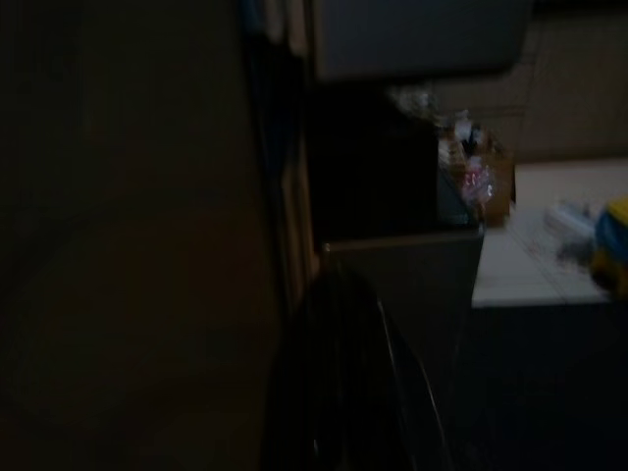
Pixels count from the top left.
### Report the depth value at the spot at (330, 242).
~10.9 cm

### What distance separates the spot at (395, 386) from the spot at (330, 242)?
~4.8 cm

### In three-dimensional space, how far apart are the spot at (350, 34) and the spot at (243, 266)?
~6.1 cm

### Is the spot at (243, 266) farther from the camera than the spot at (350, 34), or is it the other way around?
the spot at (243, 266)

